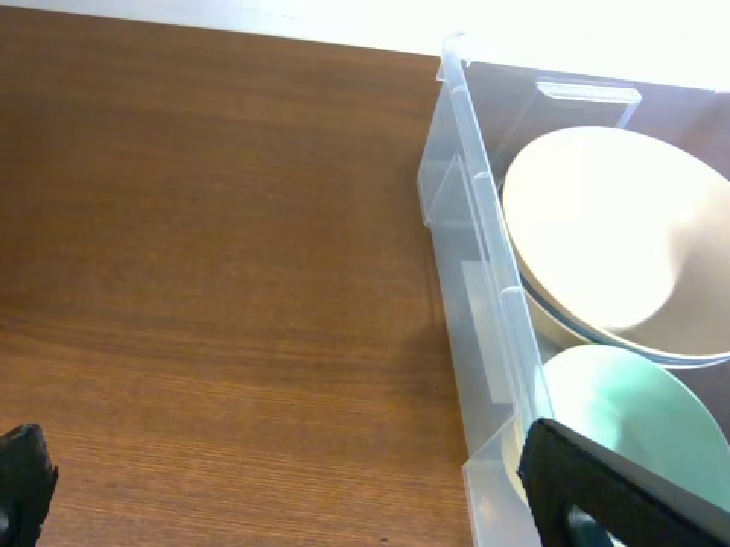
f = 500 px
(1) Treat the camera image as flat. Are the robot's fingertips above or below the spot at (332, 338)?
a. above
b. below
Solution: b.
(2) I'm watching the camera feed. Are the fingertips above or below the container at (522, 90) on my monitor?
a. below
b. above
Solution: a.
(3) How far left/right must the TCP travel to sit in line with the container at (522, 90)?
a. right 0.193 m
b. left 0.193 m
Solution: a.
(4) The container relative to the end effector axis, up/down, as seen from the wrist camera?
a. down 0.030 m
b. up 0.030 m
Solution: b.
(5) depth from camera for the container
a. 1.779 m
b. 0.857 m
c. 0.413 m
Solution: c.
